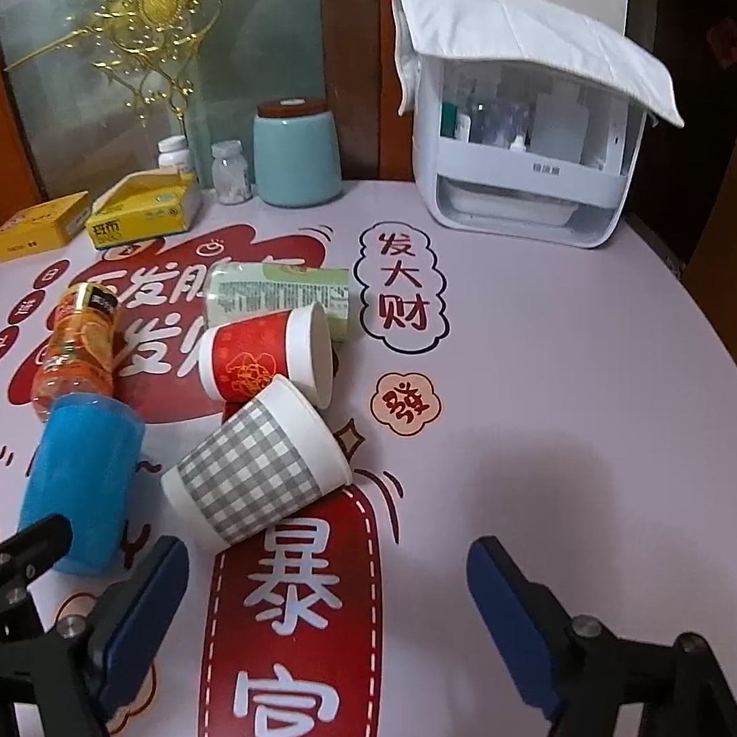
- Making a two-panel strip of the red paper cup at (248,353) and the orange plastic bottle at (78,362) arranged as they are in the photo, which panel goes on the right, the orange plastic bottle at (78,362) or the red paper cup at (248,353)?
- The red paper cup.
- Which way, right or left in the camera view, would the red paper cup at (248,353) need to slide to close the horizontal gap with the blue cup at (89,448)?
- Left.
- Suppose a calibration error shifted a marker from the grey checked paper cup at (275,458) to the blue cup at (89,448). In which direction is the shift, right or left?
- Left.
